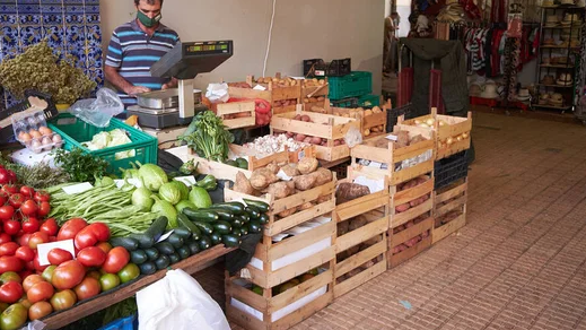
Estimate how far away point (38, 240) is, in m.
2.414
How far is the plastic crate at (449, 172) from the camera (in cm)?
451.6
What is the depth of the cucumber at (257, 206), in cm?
291.2
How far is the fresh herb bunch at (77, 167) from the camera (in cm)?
312.9
